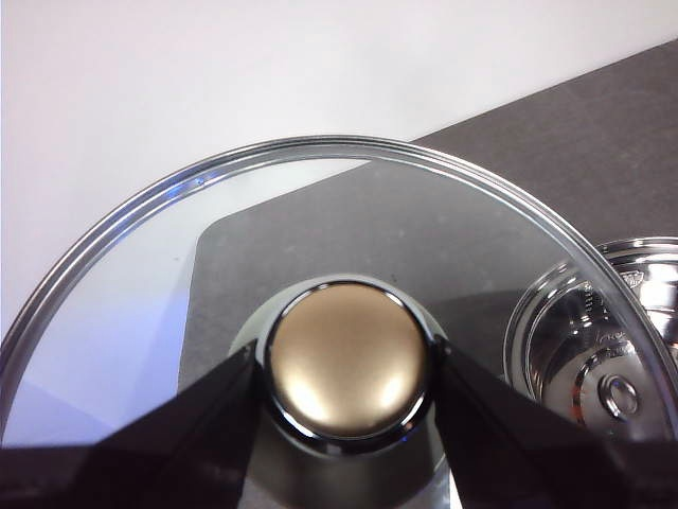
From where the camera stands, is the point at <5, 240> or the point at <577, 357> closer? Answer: Closer: the point at <577, 357>
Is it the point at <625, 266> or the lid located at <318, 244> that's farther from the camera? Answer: The lid located at <318, 244> sits farther back.
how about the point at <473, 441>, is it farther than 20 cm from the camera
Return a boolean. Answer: False
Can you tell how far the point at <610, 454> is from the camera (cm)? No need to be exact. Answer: Roughly 6 cm.
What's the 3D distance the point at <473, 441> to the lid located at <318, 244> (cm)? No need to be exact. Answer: It comes to 70 cm.
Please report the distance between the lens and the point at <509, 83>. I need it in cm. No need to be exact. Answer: The point at <509, 83> sits about 81 cm away.
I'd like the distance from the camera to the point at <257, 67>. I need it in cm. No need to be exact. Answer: About 73 cm.
